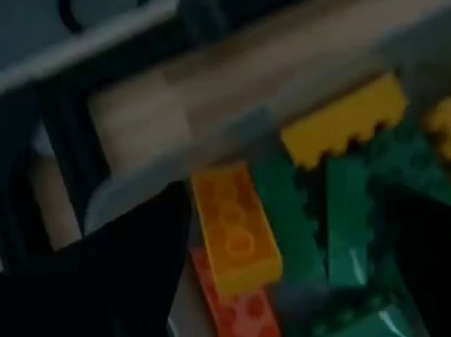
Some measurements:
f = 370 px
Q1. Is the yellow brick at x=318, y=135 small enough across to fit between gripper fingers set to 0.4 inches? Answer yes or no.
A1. no

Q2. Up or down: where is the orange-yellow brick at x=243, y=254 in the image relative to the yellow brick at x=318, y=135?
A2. down

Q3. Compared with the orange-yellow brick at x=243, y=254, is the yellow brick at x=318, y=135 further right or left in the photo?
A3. right

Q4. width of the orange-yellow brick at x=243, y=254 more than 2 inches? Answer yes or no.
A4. no

